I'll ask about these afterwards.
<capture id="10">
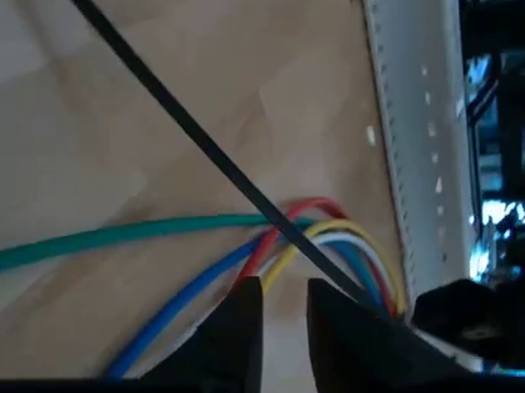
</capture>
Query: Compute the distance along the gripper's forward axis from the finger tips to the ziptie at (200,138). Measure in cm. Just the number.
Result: 5.2
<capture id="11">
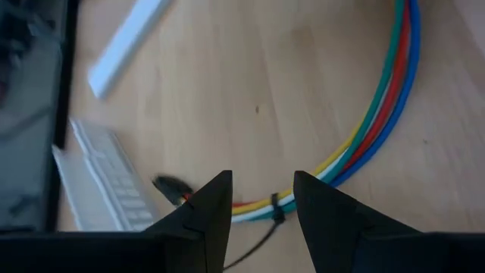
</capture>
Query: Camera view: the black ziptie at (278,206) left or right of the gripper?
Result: right
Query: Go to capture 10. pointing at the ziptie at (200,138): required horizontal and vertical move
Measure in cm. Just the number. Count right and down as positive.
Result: [-2.5, -3.2]
